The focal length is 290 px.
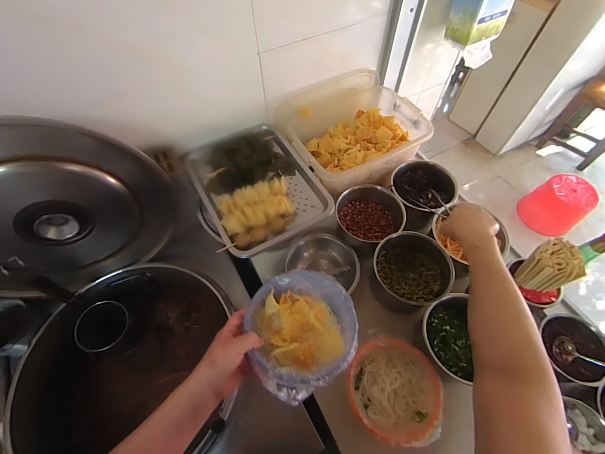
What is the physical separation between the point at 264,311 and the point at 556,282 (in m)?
0.534

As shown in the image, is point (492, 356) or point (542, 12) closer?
point (492, 356)

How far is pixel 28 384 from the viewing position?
647 mm

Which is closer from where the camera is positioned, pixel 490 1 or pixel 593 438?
pixel 593 438

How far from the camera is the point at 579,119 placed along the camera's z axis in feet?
6.792

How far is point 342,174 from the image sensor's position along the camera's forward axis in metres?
0.722

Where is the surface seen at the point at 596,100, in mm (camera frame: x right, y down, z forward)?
(1877, -806, 1851)

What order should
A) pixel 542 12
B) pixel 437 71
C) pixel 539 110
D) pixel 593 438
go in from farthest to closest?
pixel 539 110, pixel 542 12, pixel 437 71, pixel 593 438

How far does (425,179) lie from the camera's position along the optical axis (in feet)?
2.721

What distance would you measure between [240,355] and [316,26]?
0.730m

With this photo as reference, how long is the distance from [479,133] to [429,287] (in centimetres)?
187.4

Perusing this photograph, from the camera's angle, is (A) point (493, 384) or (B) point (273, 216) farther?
(B) point (273, 216)

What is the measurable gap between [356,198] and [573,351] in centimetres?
58.5

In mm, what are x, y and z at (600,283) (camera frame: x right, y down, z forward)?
(1816, 345, 1763)

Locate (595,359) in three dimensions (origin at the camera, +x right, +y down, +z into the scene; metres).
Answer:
(0.621, 0.282, 0.614)

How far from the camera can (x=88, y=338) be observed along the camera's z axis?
31.30 inches

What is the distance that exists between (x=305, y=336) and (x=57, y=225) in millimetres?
557

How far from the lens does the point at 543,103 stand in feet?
6.279

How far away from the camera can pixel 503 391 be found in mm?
362

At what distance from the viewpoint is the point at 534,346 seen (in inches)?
15.08

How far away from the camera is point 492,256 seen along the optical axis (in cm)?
46.3

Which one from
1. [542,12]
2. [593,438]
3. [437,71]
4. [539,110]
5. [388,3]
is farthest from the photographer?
[539,110]

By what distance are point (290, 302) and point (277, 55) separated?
56.3 cm
